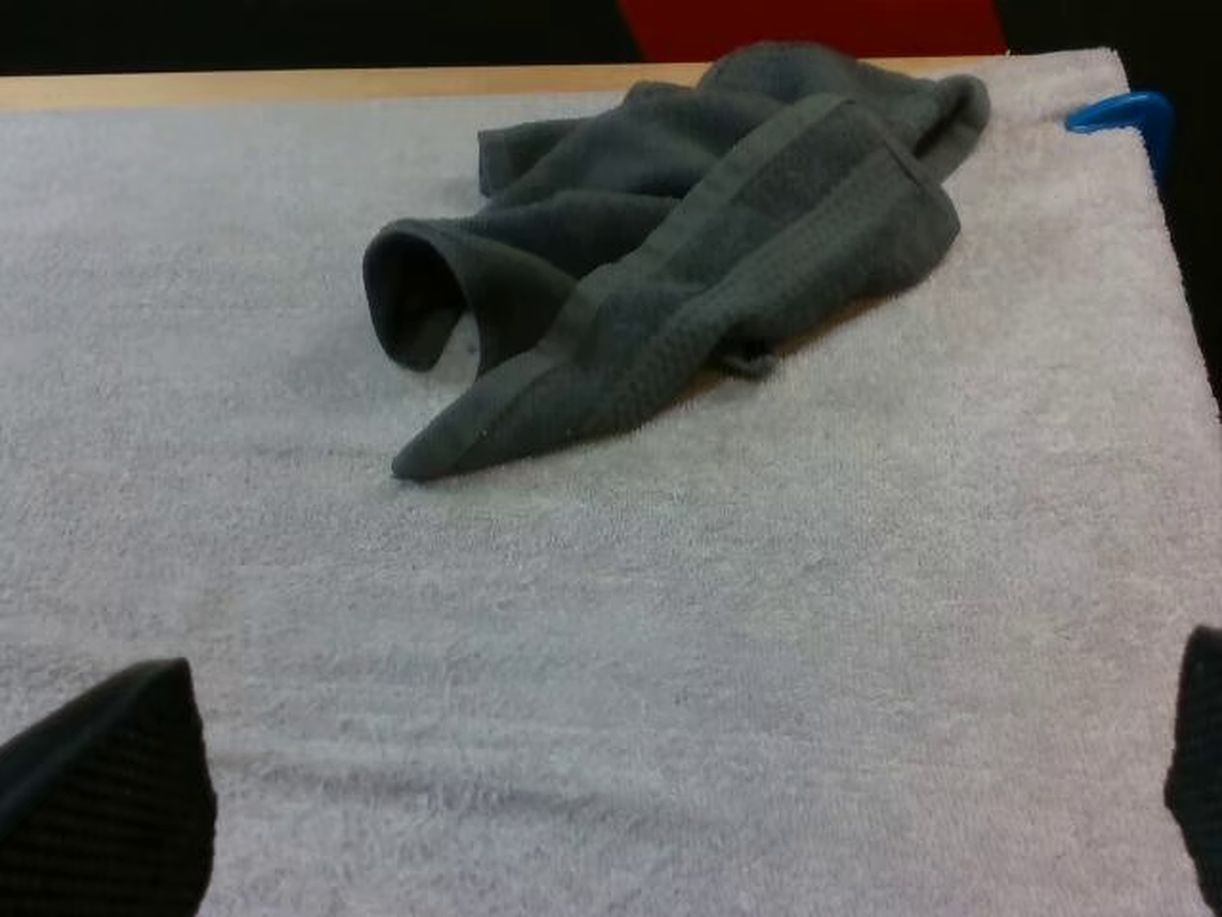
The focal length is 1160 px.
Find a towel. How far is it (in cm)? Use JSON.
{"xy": [673, 230], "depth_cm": 53.0}
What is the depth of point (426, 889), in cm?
37.6
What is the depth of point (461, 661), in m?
0.43
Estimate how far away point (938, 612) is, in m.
0.42
